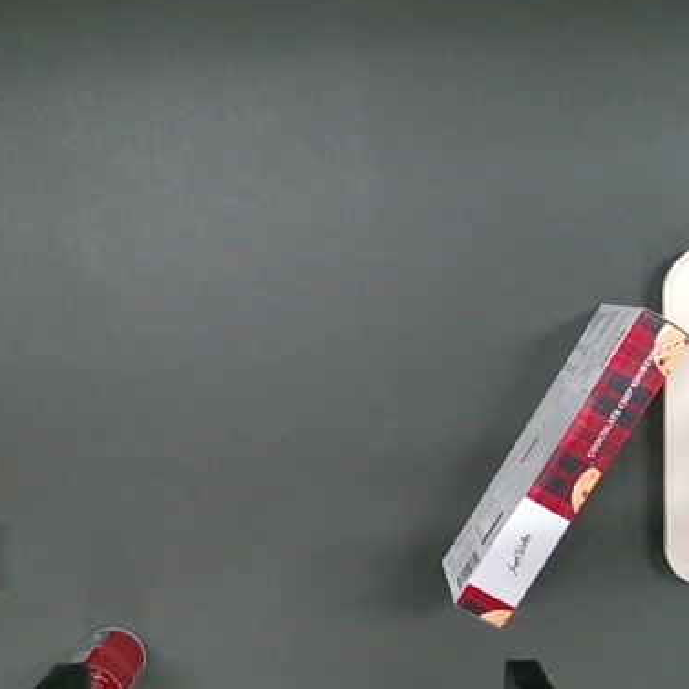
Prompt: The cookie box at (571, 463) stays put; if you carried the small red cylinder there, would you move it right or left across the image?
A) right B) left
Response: A)

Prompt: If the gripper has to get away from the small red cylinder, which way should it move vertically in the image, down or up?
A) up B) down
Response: A)

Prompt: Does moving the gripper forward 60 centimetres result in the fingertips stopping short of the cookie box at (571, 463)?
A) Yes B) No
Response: B)

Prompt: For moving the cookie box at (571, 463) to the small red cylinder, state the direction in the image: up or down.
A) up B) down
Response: B)

